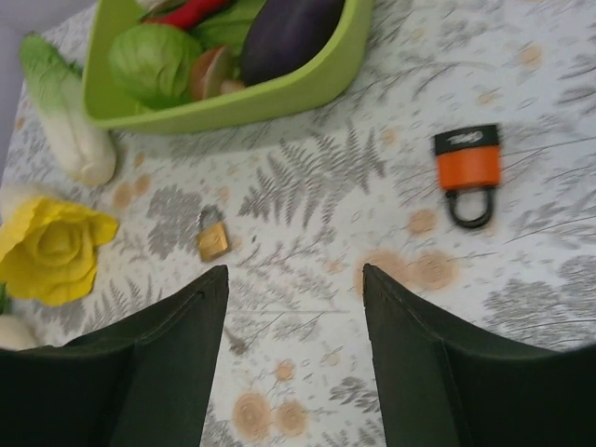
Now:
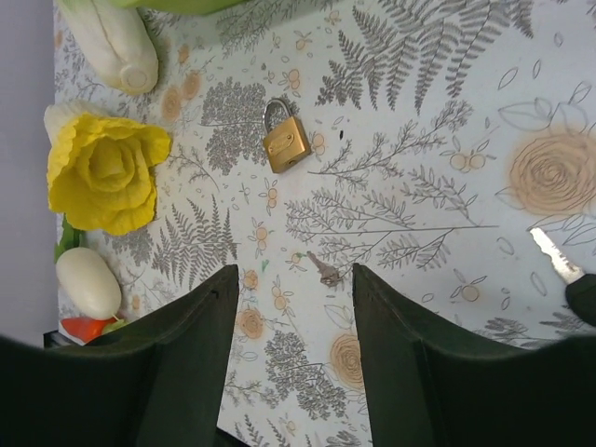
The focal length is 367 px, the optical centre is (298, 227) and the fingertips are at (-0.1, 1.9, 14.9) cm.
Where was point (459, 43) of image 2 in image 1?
[331, 190]
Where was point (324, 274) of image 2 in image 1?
[234, 344]
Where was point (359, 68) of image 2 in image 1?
[269, 194]
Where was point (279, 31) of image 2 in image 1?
[216, 158]
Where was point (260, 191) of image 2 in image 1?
[189, 275]
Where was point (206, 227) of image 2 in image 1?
[139, 302]
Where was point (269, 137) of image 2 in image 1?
[201, 234]
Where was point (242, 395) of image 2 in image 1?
out of view
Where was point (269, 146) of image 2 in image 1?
[200, 241]
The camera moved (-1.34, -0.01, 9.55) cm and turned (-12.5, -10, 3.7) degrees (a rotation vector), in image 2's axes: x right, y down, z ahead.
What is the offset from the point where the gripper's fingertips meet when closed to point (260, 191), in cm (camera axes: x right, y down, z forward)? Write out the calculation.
Same point in image 1: (189, 275)
Lens distortion: small
With the camera's turn undone = (189, 275) rotated by (12.5, 10, -3.7) degrees = (257, 199)
Parallax in y = 199 − 191 = 8 px, too small to triangulate
Depth ≈ 31.8 cm
Right of the camera = (x − centre x) × depth / focal length = (260 − 298) × 31.8 / 367 = -3.3 cm
Down from the camera = (y − centre y) × depth / focal length = (191 − 227) × 31.8 / 367 = -3.1 cm
Offset = (right, down, depth) − fingertips = (-3.3, -3.1, 31.8) − (-0.1, 1.9, 14.9) = (-3.2, -5.0, 16.9) cm
Between the fingers? no
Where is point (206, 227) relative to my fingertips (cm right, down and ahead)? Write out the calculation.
Same point in image 1: (139, 302)
Lens distortion: small
With the camera's turn undone = (139, 302) rotated by (12.5, 10, -3.7) degrees = (215, 226)
Parallax in x = 215 − 206 = 9 px, too small to triangulate
Depth ≈ 36.8 cm
Right of the camera = (x − centre x) × depth / focal length = (206 − 298) × 36.8 / 367 = -9.2 cm
Down from the camera = (y − centre y) × depth / focal length = (227 − 227) × 36.8 / 367 = 0.0 cm
Offset = (right, down, depth) − fingertips = (-9.2, 0.0, 36.8) − (-0.1, 1.9, 14.9) = (-9.1, -1.9, 21.9) cm
Between the fingers? no
